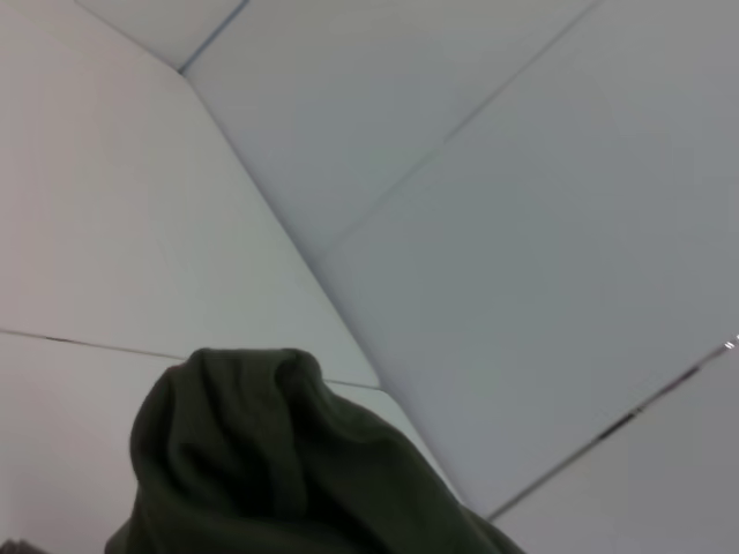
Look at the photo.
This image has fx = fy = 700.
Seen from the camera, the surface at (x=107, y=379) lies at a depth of 43 centimeters.
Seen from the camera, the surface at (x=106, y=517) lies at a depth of 35 centimeters.
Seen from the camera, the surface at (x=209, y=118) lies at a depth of 104 centimeters.
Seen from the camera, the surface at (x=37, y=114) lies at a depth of 61 centimeters.
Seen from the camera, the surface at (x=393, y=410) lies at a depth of 79 centimeters.
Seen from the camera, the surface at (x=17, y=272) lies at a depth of 44 centimeters.
